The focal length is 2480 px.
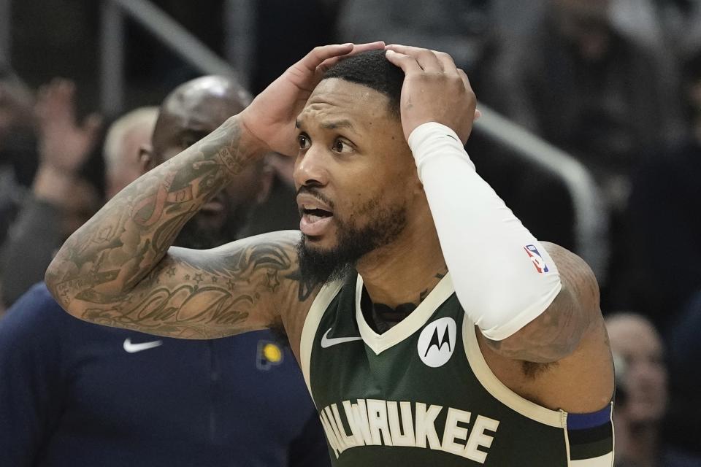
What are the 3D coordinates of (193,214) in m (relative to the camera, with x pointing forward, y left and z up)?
(6.60, 0.42, 0.05)

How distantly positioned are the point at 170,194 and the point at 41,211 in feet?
13.2

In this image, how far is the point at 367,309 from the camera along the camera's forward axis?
6480 millimetres

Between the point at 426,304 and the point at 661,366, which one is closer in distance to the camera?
the point at 426,304

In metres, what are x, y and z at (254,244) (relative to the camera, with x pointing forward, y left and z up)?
(6.90, 0.27, -0.03)

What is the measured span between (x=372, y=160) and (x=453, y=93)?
315mm

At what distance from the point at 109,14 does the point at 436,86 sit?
858 cm

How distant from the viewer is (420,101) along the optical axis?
576 centimetres

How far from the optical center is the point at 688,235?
12.6 metres

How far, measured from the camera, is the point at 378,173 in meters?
6.05

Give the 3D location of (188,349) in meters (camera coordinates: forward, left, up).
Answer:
(7.69, 0.50, -0.36)

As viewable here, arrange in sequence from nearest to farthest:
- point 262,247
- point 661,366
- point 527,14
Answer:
1. point 262,247
2. point 661,366
3. point 527,14

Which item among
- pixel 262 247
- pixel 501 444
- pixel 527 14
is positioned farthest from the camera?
pixel 527 14

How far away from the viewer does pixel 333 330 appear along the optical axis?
21.1 ft

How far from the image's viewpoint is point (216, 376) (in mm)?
7664

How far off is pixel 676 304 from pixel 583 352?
23.6 ft

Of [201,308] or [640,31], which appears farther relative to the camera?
[640,31]

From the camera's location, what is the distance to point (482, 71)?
1391cm

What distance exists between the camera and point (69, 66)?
1436 centimetres

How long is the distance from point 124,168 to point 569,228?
384 cm

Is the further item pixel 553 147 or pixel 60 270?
pixel 553 147

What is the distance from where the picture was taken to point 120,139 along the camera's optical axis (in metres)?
10.1

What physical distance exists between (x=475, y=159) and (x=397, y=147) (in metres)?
7.72
